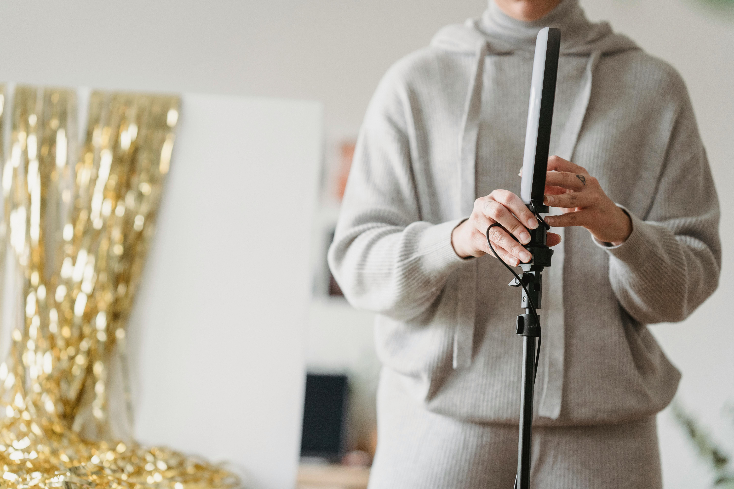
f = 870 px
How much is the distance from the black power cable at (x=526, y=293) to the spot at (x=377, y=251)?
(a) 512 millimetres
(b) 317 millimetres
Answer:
(a)
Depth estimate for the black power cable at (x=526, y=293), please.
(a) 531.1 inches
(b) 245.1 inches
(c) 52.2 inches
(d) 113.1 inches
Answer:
(c)
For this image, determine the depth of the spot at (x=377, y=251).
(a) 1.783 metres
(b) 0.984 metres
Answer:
(a)
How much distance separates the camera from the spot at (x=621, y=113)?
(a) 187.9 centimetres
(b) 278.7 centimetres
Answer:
(a)
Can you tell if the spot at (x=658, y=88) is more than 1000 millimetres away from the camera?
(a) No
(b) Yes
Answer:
(b)
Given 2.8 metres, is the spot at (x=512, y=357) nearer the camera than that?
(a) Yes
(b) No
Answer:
(a)
